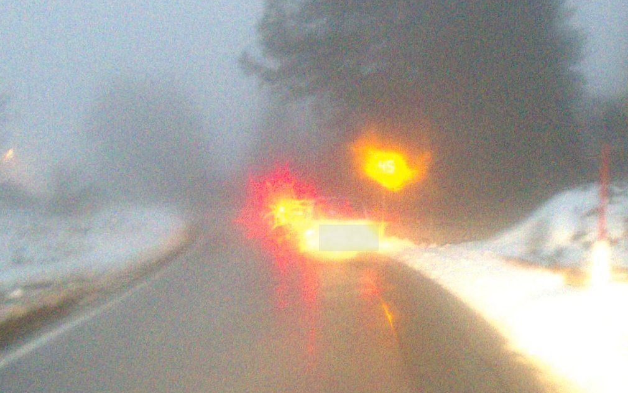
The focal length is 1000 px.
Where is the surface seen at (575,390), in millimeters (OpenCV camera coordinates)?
(2034, 1444, 7681)

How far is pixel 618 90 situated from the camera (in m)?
7.88

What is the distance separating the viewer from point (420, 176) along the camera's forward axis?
95.0ft

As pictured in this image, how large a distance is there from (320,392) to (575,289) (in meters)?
5.20

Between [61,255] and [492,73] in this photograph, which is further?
[492,73]

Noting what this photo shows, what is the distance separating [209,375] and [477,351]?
2.73m

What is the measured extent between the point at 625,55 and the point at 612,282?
3.37 m

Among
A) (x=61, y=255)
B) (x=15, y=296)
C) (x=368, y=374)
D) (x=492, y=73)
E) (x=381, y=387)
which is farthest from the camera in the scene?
(x=492, y=73)

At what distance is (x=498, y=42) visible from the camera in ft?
88.6

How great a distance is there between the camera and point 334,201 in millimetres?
21533

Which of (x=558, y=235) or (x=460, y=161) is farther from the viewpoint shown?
(x=460, y=161)

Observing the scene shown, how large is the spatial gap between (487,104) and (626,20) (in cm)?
1923

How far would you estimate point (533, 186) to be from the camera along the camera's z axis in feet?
87.2

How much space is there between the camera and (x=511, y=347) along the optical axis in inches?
394

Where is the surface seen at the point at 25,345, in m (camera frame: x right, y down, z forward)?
(-2.99, 1.47, 10.75)

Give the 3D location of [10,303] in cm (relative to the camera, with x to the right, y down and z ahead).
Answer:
(-402, 135, 1379)

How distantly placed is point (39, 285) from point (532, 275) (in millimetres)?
7860

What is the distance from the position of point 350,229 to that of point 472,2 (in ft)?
30.7

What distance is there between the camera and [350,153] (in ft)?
118

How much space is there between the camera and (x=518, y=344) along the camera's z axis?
1004cm

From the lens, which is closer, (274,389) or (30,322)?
(274,389)

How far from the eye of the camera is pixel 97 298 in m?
15.2

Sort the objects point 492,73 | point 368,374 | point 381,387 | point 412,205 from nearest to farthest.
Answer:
1. point 381,387
2. point 368,374
3. point 492,73
4. point 412,205
